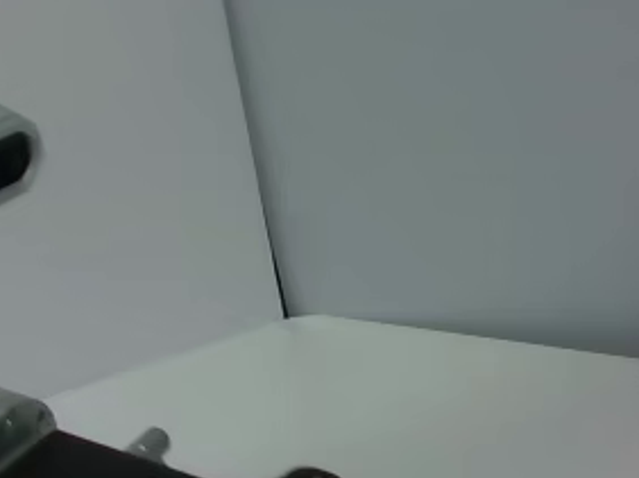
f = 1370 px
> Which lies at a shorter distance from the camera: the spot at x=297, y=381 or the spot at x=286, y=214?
spot at x=297, y=381
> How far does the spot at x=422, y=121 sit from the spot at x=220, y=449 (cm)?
25
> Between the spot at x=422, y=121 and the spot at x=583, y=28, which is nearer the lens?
spot at x=583, y=28
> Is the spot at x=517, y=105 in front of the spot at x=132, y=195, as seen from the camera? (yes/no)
Yes
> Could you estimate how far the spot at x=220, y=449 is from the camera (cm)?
72
